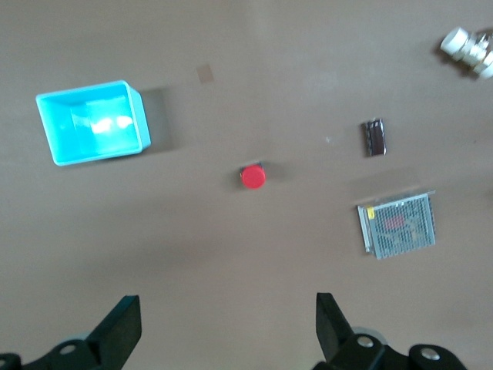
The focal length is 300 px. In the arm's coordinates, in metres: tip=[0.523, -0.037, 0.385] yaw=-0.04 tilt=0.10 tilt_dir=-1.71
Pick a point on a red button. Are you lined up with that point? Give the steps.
Red button: at (253, 176)
Spot straight below the gripper: (245, 181)
Offset right in the picture ≈ 0.015 m
Offset up in the picture ≈ 0.019 m
Picture right, in the arm's axes = (cos(yaw), sin(yaw)) = (cos(-0.04), sin(-0.04)) = (0.999, -0.040)
Picture up, in the arm's axes = (-sin(yaw), cos(yaw)) = (0.040, 0.999)
Move = offset right × picture right + offset up × picture up = 0.015 × (0.999, -0.040) + 0.019 × (0.040, 0.999) = (0.016, 0.018) m
Target = tip + move = (0.523, -0.037) + (0.016, 0.018) = (0.539, -0.019) m
Length of the move = √(0.016² + 0.018²) = 0.024 m
Lined up (within 0.02 m)? 0.024 ≥ 0.02, so no
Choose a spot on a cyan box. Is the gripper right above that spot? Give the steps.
Cyan box: at (143, 129)
Spot straight below the gripper: (245, 181)
Offset right in the picture ≈ -0.170 m
Offset up in the picture ≈ 0.096 m
Picture right, in the arm's axes = (cos(yaw), sin(yaw)) = (cos(-0.04), sin(-0.04)) = (0.999, -0.040)
Picture up, in the arm's axes = (-sin(yaw), cos(yaw)) = (0.040, 0.999)
Move = offset right × picture right + offset up × picture up = -0.170 × (0.999, -0.040) + 0.096 × (0.040, 0.999) = (-0.166, 0.103) m
Target = tip + move = (0.523, -0.037) + (-0.166, 0.103) = (0.357, 0.066) m
Length of the move = √((-0.166)² + 0.103²) = 0.195 m
Lined up (within 0.02 m)? 0.195 ≥ 0.02, so no
